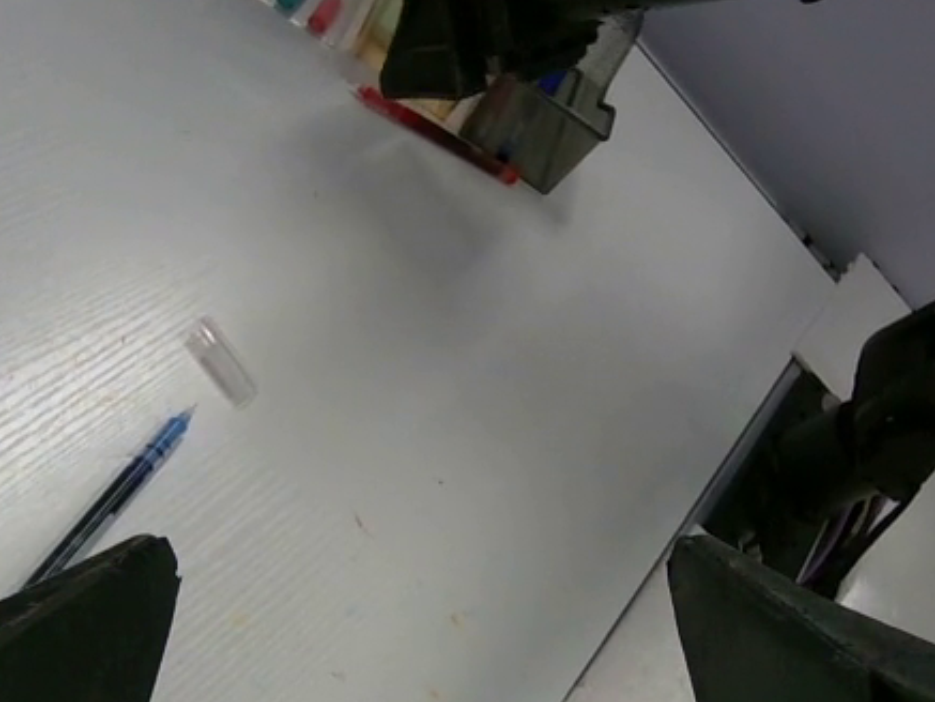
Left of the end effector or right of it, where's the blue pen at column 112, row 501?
My answer: left.
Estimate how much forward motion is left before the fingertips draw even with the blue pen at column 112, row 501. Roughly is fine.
0.12 m forward.
